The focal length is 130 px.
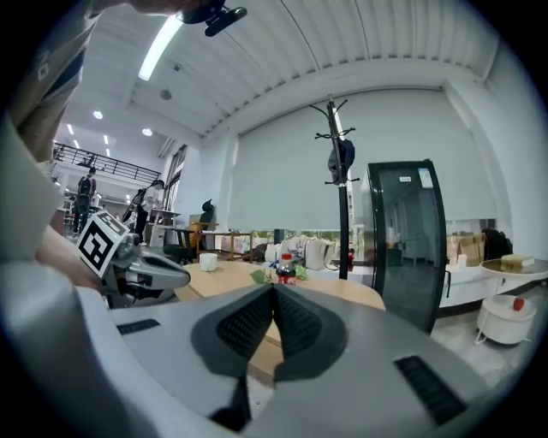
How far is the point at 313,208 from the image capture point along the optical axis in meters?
1.328

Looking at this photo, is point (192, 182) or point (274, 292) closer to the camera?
point (274, 292)

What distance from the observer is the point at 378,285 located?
46.8 cm

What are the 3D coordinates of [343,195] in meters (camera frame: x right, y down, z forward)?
(0.398, -0.141, 0.704)

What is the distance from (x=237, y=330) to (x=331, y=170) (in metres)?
0.965

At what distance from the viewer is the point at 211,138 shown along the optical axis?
2.395 meters

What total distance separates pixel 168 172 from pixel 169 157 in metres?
1.018

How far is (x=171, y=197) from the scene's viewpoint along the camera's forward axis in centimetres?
436.8

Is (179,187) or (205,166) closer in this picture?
(205,166)

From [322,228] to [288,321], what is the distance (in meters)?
1.266

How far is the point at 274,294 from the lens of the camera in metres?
0.098

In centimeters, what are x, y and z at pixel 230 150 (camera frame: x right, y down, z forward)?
(-81.8, -125.1, 209.9)

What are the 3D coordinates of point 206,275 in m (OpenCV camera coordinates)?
(-0.341, 0.278, 0.562)

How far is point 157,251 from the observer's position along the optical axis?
1.723 metres

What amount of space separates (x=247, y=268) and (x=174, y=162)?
24.642ft

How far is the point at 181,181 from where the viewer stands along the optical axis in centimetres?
309.1

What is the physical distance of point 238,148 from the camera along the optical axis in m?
2.179

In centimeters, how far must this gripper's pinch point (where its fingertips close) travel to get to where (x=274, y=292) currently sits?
1.2

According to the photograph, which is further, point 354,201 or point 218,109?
point 218,109

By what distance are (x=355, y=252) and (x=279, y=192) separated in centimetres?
107.7

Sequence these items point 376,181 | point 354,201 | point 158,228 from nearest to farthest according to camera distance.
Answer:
point 376,181, point 354,201, point 158,228

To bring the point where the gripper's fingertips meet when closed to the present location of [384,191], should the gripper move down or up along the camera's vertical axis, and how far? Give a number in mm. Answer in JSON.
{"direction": "up", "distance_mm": 191}

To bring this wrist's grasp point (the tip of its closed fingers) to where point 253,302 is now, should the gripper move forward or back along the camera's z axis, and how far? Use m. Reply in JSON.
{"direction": "back", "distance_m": 0.032}

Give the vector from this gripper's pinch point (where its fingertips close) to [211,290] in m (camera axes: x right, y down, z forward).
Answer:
(-0.231, 0.208, 0.303)

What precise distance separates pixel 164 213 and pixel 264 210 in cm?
212.4

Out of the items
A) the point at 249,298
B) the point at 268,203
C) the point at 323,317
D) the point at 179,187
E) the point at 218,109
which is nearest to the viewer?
the point at 323,317

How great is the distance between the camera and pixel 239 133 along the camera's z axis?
7.308 ft
